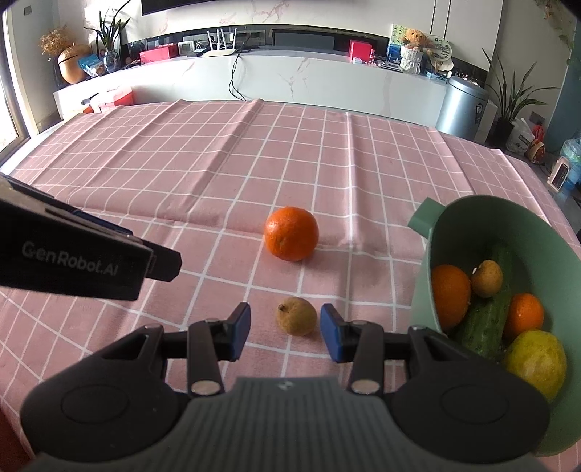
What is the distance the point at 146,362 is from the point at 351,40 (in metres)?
1.855

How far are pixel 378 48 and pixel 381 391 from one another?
75.32 inches

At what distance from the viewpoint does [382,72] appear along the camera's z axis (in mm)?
1248

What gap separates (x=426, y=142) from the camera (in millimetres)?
394

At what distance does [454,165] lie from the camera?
0.347 m

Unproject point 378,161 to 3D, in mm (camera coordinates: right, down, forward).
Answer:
(122, -111, 337)

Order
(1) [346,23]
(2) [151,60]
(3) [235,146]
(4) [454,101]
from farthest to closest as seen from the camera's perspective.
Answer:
1. (2) [151,60]
2. (1) [346,23]
3. (4) [454,101]
4. (3) [235,146]

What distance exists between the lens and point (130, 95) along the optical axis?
145.8cm

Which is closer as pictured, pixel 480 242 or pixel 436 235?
pixel 436 235

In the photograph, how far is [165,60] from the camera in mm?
1375

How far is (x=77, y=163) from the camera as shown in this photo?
339mm

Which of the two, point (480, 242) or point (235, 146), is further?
point (235, 146)

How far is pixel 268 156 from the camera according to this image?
13.09 inches

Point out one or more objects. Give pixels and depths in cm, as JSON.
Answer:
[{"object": "tablecloth", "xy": [218, 174], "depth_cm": 30.1}, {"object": "green bowl", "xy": [425, 276], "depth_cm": 12.5}, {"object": "small brown fruit", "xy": [297, 316], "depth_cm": 16.8}, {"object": "orange", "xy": [291, 234], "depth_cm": 20.0}]

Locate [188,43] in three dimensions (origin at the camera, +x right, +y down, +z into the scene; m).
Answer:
(-0.678, -1.385, 1.406)

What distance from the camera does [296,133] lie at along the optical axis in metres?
0.376

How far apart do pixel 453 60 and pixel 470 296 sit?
1.905 m

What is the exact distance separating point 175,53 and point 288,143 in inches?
70.66
